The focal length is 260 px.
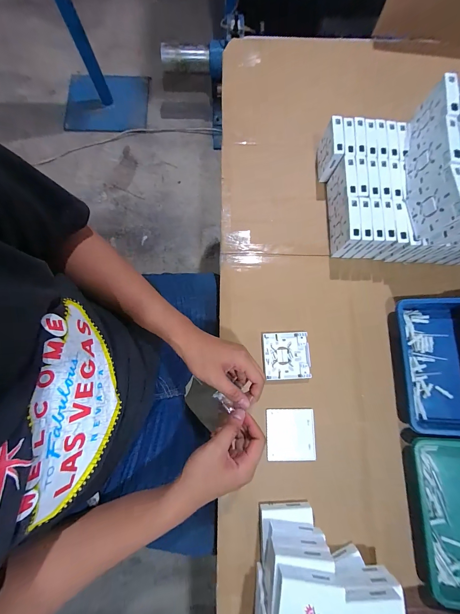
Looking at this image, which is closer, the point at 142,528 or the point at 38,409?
the point at 38,409

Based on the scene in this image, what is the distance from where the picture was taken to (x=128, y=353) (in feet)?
1.264

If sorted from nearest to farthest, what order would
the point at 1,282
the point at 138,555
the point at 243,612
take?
1. the point at 1,282
2. the point at 243,612
3. the point at 138,555

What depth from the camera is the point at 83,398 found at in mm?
292

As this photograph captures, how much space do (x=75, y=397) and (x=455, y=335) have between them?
24.90 inches

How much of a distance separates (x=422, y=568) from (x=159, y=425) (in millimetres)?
488

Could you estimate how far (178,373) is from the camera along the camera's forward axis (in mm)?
476

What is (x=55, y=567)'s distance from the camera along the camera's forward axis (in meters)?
0.300

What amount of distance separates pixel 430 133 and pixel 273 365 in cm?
48.3

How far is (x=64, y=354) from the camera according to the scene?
10.63 inches

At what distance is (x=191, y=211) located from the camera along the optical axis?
1.353 metres

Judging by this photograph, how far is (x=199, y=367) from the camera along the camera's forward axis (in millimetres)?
375

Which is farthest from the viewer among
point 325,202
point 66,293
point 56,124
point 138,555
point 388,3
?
point 56,124

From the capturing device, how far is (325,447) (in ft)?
1.758

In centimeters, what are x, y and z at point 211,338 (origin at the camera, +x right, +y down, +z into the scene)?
(-2.8, 4.8, 39.5)

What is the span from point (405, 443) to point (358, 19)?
1.857 metres

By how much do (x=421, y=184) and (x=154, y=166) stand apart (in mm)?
1342

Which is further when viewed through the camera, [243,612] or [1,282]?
[243,612]

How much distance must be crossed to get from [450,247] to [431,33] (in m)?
0.668

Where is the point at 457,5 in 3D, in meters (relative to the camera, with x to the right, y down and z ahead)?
(0.546, -0.721, 0.626)

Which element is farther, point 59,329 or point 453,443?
point 453,443

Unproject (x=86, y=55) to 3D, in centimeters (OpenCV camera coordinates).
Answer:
(-81.3, -142.3, 148.0)

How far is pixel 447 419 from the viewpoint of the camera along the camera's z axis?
461 mm
